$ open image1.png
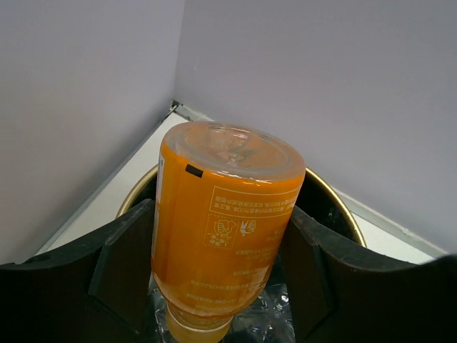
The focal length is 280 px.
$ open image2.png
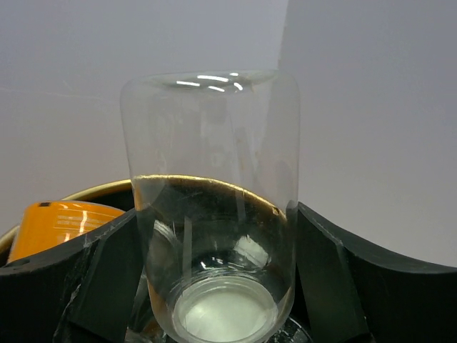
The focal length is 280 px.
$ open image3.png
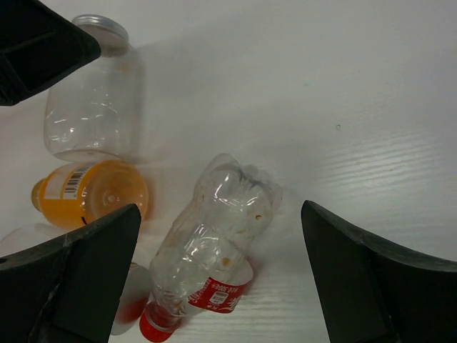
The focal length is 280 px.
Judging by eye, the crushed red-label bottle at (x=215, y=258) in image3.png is 19 cm from the camera.
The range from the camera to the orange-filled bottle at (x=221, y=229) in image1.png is 10 cm.
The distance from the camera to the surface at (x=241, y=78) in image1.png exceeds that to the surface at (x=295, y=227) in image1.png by 43 cm.
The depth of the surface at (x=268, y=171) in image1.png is 11 cm.
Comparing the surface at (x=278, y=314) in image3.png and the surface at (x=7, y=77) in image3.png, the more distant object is the surface at (x=278, y=314) in image3.png.
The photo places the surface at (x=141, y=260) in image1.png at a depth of 12 cm.
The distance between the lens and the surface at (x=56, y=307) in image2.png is 7 cm.
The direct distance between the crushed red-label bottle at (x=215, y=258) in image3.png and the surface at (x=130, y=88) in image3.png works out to 21 cm.
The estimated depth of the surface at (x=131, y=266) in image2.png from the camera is 12 cm.
